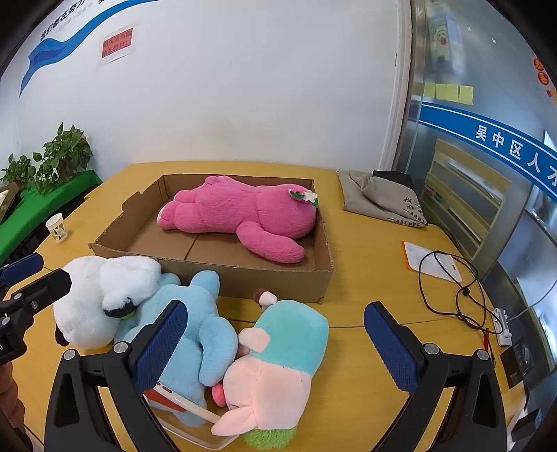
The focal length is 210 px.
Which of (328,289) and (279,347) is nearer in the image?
(279,347)

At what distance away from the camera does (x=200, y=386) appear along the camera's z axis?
0.562 ft

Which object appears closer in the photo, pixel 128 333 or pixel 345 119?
pixel 128 333

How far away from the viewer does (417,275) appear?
40.4cm

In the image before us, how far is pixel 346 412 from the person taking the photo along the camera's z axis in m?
0.199

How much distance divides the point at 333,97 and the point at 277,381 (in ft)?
3.065

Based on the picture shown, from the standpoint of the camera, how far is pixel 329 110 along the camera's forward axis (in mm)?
753

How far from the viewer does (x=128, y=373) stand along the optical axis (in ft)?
0.164

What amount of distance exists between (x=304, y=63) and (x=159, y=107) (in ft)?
2.181

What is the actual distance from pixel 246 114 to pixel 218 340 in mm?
863

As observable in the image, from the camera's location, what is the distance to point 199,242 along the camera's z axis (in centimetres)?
43.9

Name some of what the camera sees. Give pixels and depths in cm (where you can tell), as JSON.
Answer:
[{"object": "pink plush", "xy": [244, 216], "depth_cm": 41.3}, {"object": "teal-and-pink plush", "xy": [279, 355], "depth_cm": 19.1}, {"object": "white plush", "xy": [101, 289], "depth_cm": 19.5}, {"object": "clear phone case", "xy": [195, 421]}, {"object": "shallow cardboard box", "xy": [279, 275], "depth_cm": 29.5}, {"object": "black cable", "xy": [460, 289]}]

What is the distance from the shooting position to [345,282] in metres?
0.385

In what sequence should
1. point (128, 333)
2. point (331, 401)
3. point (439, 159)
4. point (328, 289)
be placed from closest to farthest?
point (128, 333)
point (331, 401)
point (328, 289)
point (439, 159)

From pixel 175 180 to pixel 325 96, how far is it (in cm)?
66.7

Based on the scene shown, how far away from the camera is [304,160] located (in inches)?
35.58

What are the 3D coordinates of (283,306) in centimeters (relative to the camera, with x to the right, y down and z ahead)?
(1.0, 7.6, 23.7)

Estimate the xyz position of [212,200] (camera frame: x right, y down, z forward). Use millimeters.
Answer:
(-122, -78, 405)
